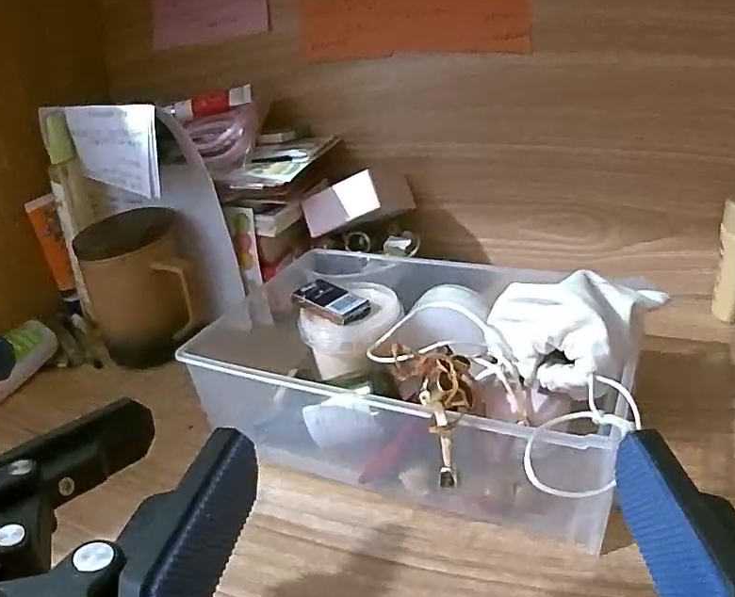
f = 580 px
- distance from camera to the white pouch at (565, 316) (cm): 27
- distance from camera to point (422, 197) (cm): 52
- distance from camera to point (161, 273) (cm): 44
- distance from camera to point (63, 220) (cm): 47
- distance from camera to point (339, 293) (cm): 38
- distance from camera to point (481, 165) (cm): 48
